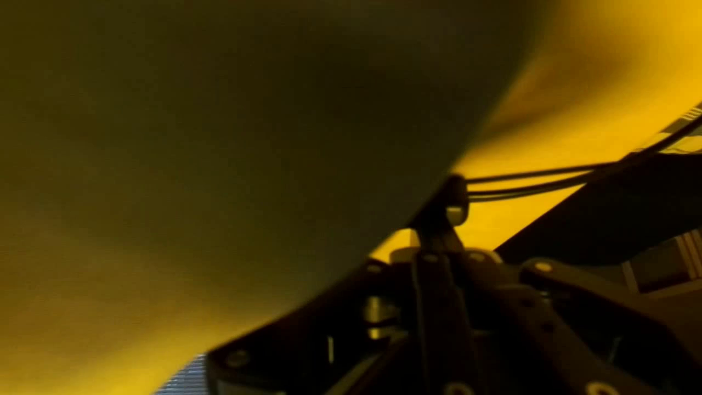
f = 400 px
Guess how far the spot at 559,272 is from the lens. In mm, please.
Close to 116 mm.
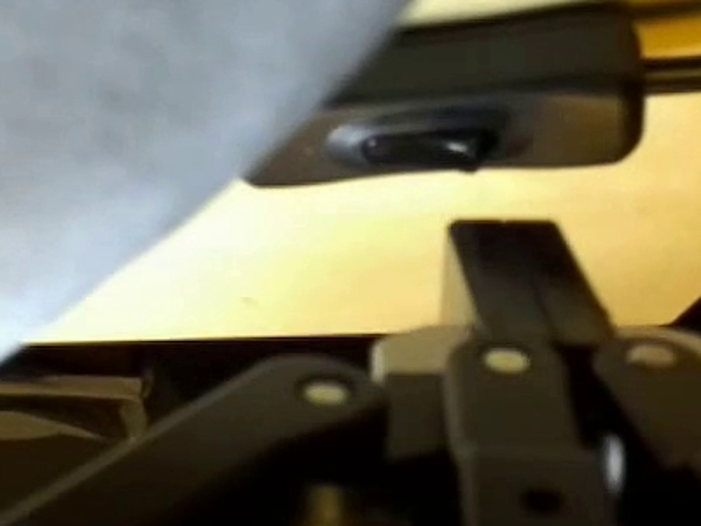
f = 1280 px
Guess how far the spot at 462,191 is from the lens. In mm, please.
Close to 246 mm.
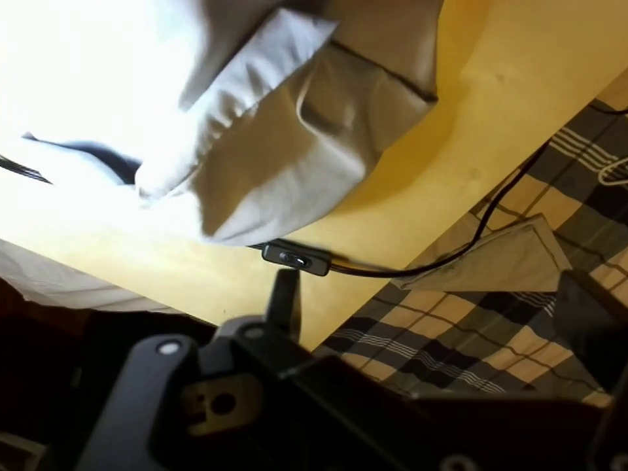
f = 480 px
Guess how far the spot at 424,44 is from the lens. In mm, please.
Close to 288 mm.
